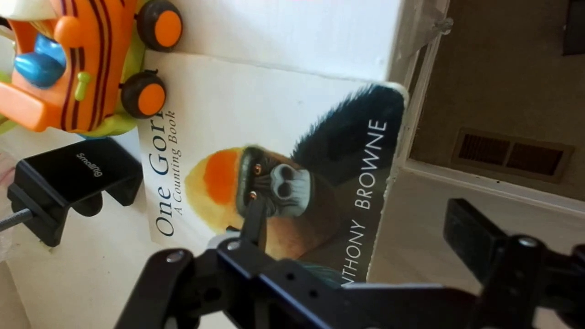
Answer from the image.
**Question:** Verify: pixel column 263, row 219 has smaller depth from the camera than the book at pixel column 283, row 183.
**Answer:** Yes.

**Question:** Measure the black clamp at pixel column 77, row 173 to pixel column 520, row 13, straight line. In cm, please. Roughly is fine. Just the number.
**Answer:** 121

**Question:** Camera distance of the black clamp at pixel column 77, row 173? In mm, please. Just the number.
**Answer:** 248

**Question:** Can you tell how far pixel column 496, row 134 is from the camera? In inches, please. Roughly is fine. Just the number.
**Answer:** 46

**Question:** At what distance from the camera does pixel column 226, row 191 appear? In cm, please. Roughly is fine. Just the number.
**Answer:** 24

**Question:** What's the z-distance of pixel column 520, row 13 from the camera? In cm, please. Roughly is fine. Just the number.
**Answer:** 100

